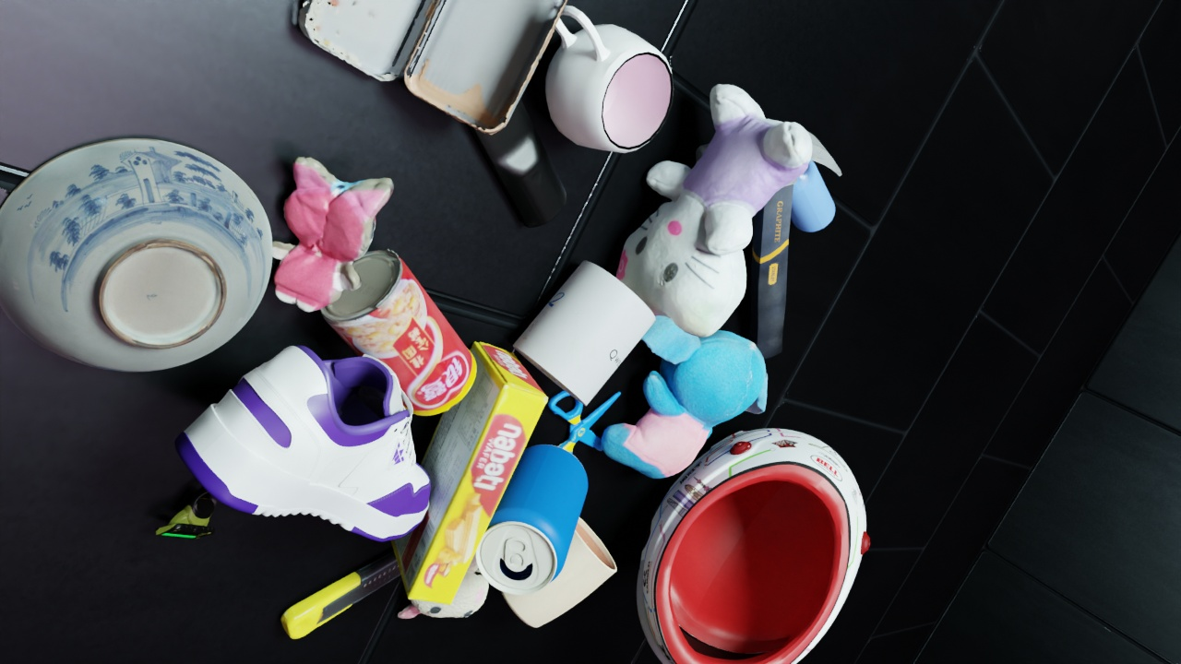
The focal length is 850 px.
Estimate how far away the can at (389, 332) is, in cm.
62.0
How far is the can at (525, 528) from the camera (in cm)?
76.2
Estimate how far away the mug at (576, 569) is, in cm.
87.7
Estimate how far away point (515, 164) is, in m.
0.630
